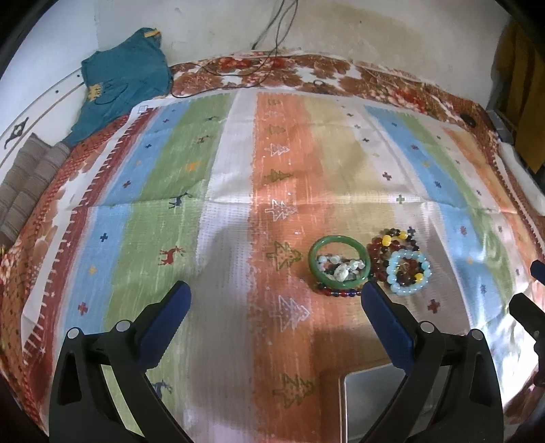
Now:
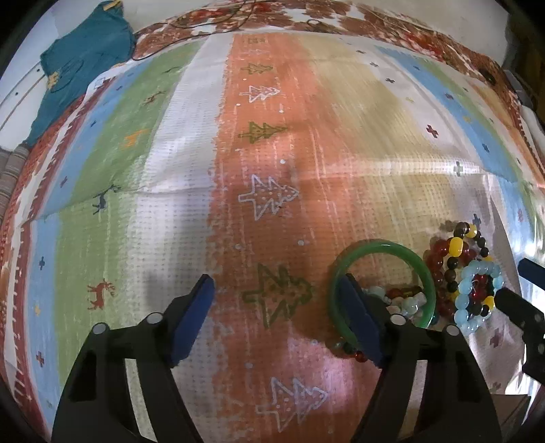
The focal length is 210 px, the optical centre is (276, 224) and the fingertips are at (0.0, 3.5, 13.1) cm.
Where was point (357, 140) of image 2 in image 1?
[332, 183]
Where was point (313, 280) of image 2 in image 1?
[301, 251]
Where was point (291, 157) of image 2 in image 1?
[294, 192]
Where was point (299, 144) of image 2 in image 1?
[298, 185]
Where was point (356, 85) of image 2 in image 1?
[339, 145]
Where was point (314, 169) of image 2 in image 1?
[306, 199]
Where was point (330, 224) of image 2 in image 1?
[312, 226]
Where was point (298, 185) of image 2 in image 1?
[297, 206]
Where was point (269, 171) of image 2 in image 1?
[281, 198]
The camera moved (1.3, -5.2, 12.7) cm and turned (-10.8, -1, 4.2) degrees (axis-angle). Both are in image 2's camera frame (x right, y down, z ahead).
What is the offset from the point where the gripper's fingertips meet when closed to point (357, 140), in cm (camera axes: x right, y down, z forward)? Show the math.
Match in image 1: (332, 183)
Lens distortion: too large to triangulate
Depth by eye ≈ 16.4 cm
Right of the camera ≈ 7.2 cm
Down from the camera ≈ -7.4 cm
Offset = (right, down, depth) - fingertips = (7.2, -7.4, 16.4) - (0.0, 3.5, 13.1) = (7.2, -10.9, 3.3) cm
Would the fingertips close on that exact spot? no
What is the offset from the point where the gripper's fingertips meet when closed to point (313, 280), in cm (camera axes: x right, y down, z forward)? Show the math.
Match in image 1: (301, 251)
Lens distortion: small
Without the rotation = (301, 251) rotated by (10.8, 1, -4.2) degrees = (305, 209)
Disparity in y = 209 - 280 = -71 px
Pixels from centre = 209 - 224 = -15 px
Depth = (focal length × move down - pixels from centre × move ahead) / disparity = (210 × (-5.2) - (-15) × 12.7) / (-71) = (-1092 - (-190.5)) / (-71) = -901.5 / (-71) = 12.7 cm
Right of the camera = (x - centre x) × depth / focal length = (313 - 276) × 12.7 / 210 = 2.2 cm
Down from the camera = (y - centre y) × depth / focal length = (280 - 224) × 12.7 / 210 = 3.4 cm
Offset = (right, down, depth) - fingertips = (2.2, 3.4, 12.7) - (0.0, 3.5, 13.1) = (2.2, -0.1, -0.4) cm
Would the fingertips close on that exact spot? maybe
